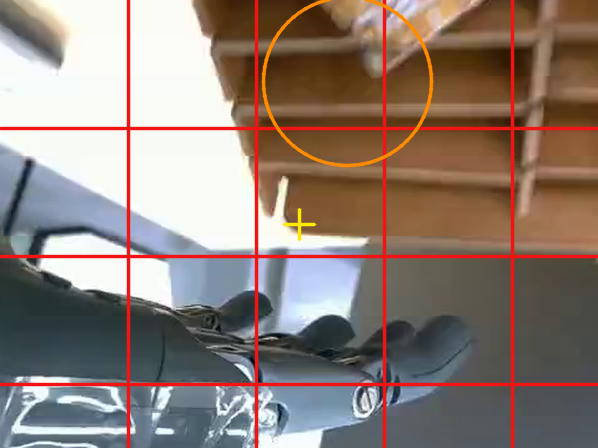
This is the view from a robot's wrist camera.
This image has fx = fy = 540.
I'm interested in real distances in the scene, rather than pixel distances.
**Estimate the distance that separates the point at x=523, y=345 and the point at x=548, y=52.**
17.6 cm

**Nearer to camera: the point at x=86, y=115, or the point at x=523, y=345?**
the point at x=523, y=345

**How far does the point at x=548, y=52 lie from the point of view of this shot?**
14.3 cm

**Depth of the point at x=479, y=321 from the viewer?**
28.5 cm

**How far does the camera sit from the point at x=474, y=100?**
16.1 cm

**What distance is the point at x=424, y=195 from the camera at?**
20.3 cm

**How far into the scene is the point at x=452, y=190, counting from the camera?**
20.0 cm

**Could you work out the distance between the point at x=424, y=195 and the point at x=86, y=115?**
33.3 cm

